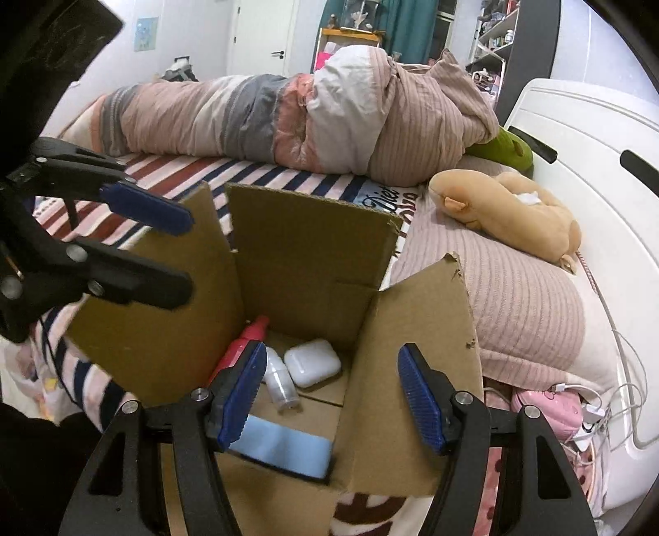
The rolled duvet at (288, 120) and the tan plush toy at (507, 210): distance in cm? 50.1cm.
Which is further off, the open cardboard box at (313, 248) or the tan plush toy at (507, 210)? The tan plush toy.
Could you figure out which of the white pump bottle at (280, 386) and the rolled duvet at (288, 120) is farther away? The rolled duvet.
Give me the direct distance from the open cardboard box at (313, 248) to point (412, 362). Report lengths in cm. 11.5cm.
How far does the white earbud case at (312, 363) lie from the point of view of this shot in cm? 24.4cm.
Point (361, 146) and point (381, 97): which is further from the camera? Point (361, 146).
